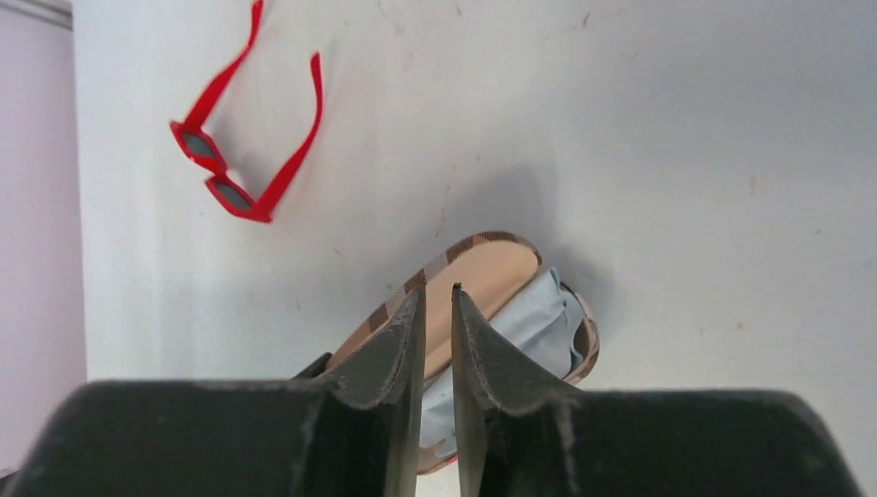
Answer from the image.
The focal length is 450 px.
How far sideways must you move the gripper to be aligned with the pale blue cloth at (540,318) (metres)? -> Right by 0.057 metres
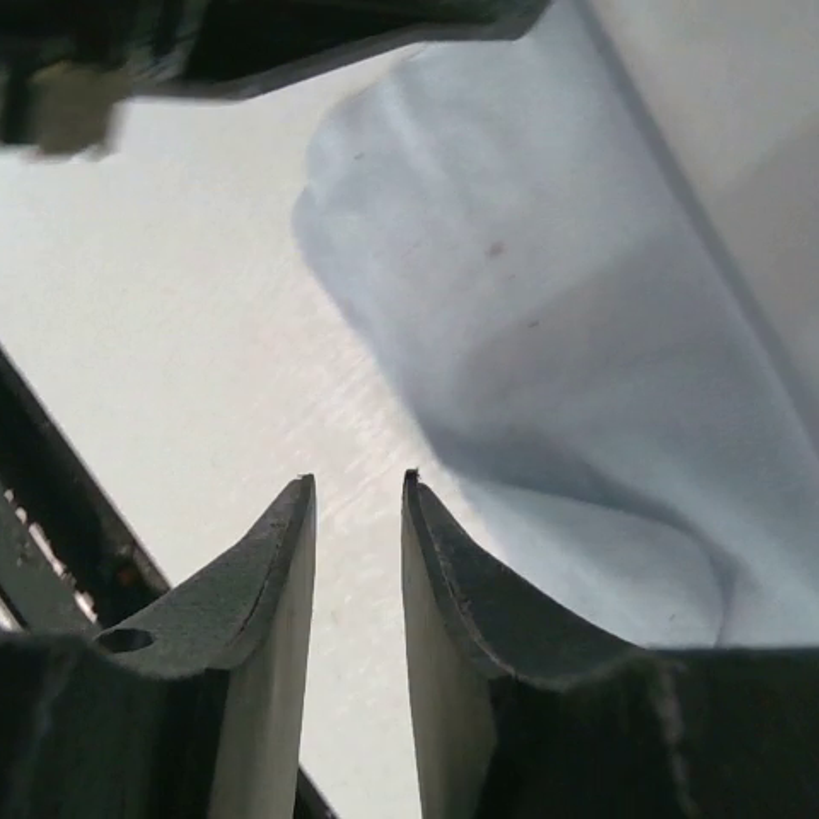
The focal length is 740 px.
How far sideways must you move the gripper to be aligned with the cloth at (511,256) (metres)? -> Right by 0.030 metres
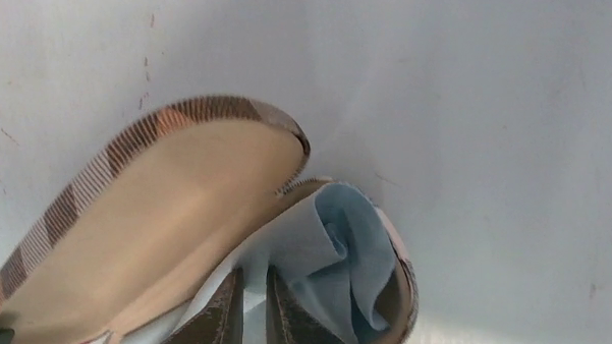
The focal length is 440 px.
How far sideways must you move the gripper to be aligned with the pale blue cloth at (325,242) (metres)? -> Right by 0.021 metres
